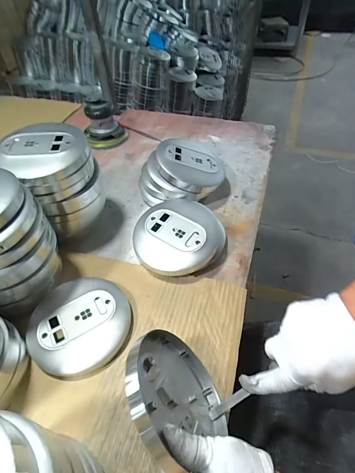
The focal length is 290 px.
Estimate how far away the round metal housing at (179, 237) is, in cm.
46.8
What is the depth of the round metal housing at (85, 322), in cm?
39.3
